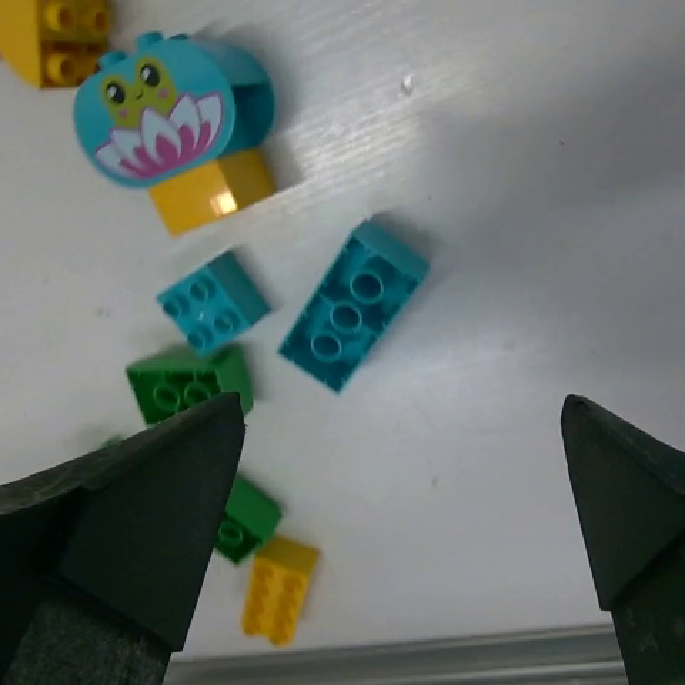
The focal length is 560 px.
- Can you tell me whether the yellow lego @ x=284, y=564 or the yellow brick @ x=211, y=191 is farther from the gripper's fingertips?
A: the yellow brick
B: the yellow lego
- B
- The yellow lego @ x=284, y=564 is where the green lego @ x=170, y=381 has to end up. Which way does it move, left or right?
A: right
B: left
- A
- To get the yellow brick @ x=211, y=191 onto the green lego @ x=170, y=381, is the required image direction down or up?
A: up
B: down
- B
